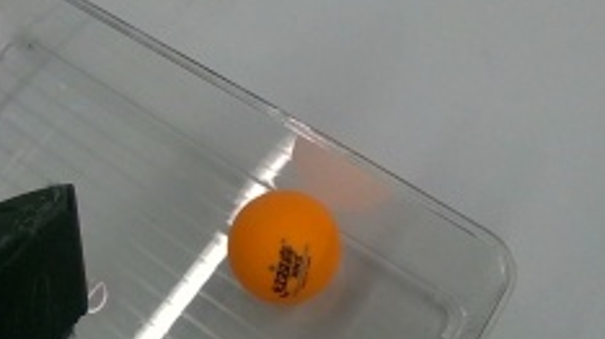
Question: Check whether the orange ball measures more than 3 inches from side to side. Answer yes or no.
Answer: No

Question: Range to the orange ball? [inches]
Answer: Looks like 7 inches.

